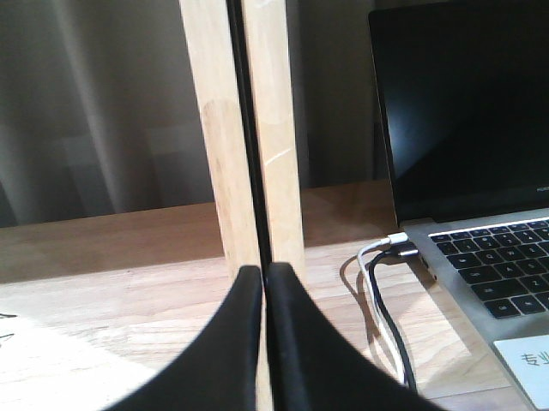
**Question:** The surface at (68, 73) is how far from the camera? A rough figure will do.
**Answer:** approximately 54 cm

**Question:** Which is closer: the surface at (490, 37), the surface at (305, 175)?
**Answer:** the surface at (490, 37)

**Question:** Depth reading at the surface at (407, 29)? A rough figure will do.
**Answer:** approximately 42 cm

**Question:** Which one's further back, the surface at (117, 19) or the surface at (407, 28)?
**Answer:** the surface at (117, 19)

**Question:** Give me the range from the camera to the surface at (145, 165). A rough figure will do.
**Answer:** approximately 60 cm

**Question:** I need the actual distance from the surface at (305, 175) to the surface at (145, 165), not the on-screen one. A rough figure will do.
**Answer:** approximately 22 cm

**Question:** Estimate the distance that separates the surface at (68, 73) and the surface at (407, 28). A rough figure will do.
**Answer:** approximately 41 cm

